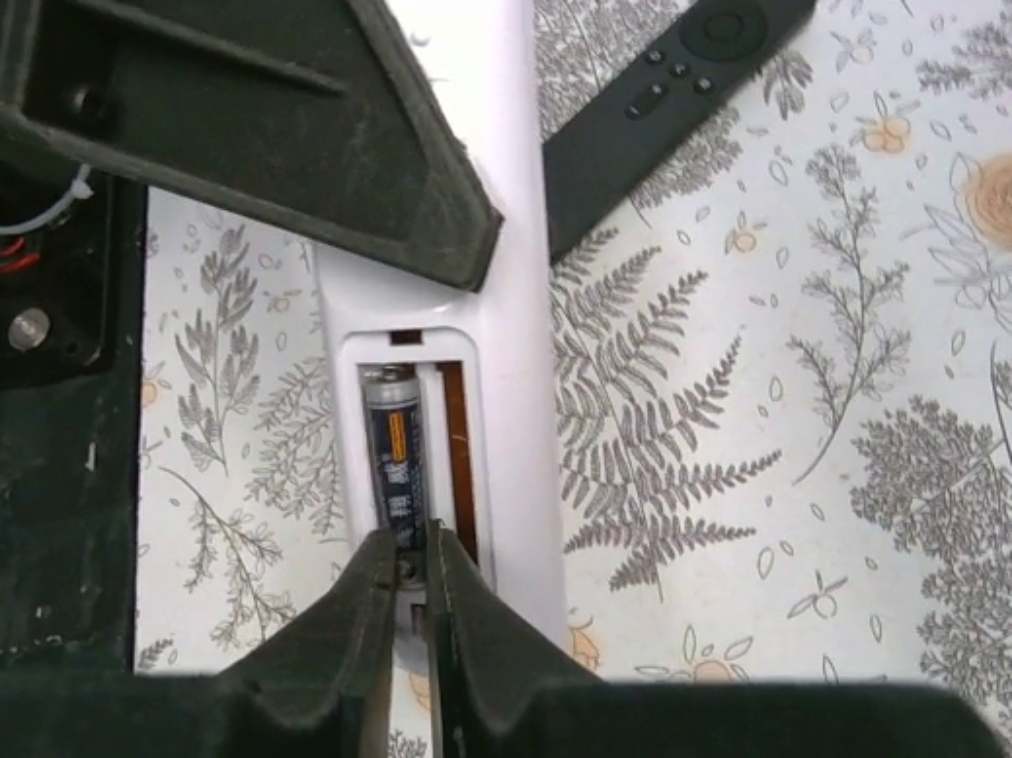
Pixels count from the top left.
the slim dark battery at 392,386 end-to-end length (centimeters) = 4.1
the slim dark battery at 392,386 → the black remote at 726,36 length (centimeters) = 24.6
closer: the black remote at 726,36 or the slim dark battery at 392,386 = slim dark battery
